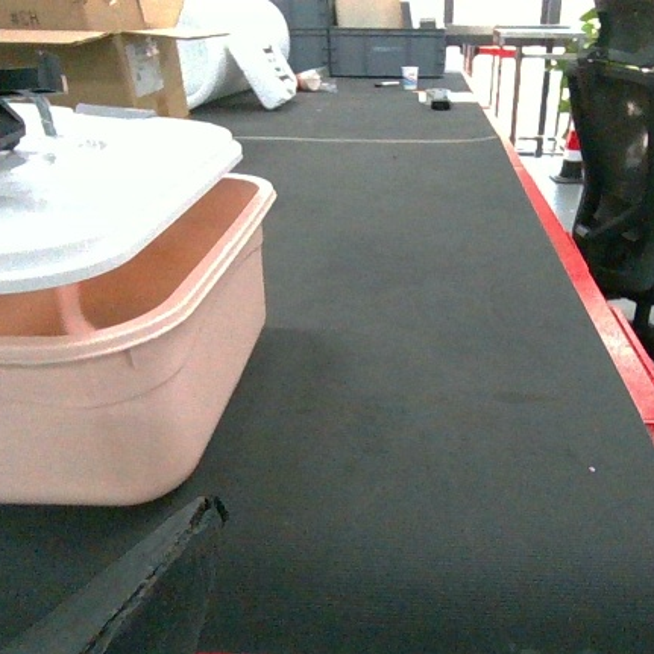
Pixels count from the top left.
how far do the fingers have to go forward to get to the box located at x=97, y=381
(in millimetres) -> Close to 199 millimetres.
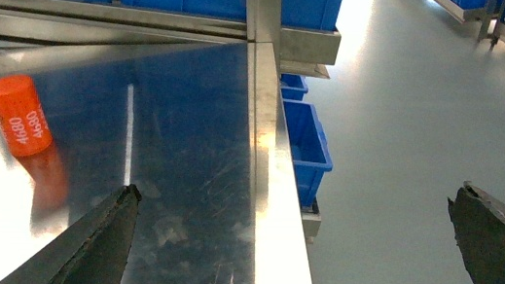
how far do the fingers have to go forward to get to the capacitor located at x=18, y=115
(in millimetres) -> Close to 286 millimetres.
